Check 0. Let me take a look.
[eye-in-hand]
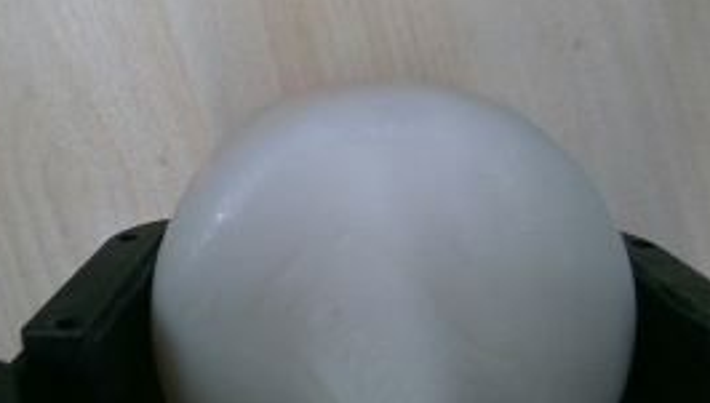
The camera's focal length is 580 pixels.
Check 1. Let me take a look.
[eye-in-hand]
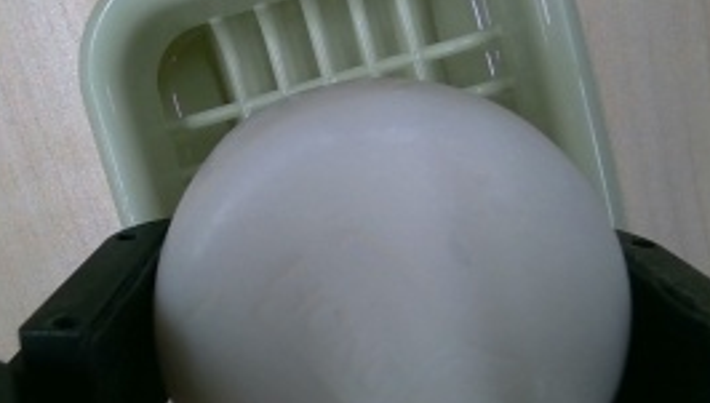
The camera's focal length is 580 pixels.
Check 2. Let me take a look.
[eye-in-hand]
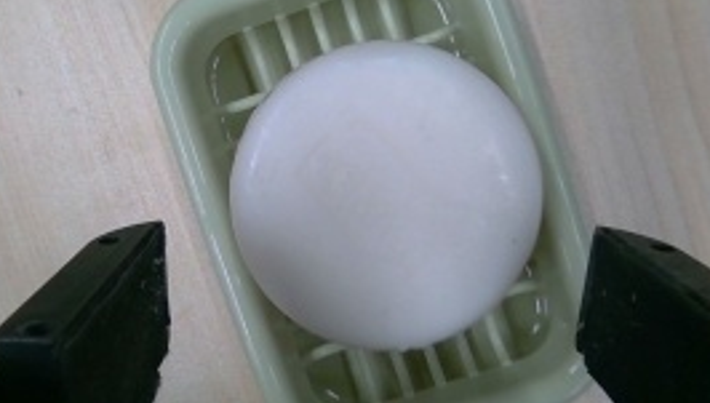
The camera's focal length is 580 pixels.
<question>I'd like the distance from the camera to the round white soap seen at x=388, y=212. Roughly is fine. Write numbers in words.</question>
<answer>One hundred fourteen millimetres.</answer>
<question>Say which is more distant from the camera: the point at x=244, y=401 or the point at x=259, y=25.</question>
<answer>The point at x=244, y=401.</answer>
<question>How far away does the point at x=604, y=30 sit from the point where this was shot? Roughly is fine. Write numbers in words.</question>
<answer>One hundred sixty-six millimetres.</answer>
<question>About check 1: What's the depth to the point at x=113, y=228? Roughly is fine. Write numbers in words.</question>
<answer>One hundred thirty-three millimetres.</answer>
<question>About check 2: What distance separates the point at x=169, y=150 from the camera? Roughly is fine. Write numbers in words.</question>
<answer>One hundred sixty-seven millimetres.</answer>
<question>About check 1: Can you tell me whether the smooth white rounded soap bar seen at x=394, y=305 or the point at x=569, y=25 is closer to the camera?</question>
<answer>The smooth white rounded soap bar seen at x=394, y=305.</answer>
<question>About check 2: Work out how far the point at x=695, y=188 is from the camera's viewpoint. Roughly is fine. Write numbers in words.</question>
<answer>One hundred sixty-nine millimetres.</answer>
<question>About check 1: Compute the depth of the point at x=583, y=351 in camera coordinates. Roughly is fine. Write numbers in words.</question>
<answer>Seventy millimetres.</answer>
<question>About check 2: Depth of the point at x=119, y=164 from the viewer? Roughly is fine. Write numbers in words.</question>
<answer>One hundred sixty-seven millimetres.</answer>
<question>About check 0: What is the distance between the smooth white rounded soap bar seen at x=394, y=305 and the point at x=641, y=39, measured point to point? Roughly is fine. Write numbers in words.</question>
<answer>Ninety-seven millimetres.</answer>
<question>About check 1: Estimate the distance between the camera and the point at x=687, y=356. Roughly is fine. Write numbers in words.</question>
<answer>Seventy-two millimetres.</answer>
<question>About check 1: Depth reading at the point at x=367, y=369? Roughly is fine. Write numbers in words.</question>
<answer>Sixty-six millimetres.</answer>
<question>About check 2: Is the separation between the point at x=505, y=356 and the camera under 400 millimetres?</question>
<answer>Yes.</answer>
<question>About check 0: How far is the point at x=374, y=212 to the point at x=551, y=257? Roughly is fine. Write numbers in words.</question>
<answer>Twenty-one millimetres.</answer>
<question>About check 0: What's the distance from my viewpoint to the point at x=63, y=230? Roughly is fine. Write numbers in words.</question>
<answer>One hundred twenty-nine millimetres.</answer>
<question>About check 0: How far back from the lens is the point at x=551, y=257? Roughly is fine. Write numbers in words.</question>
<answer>Sixty-seven millimetres.</answer>
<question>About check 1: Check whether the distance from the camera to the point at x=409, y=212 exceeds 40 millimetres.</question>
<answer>Yes.</answer>
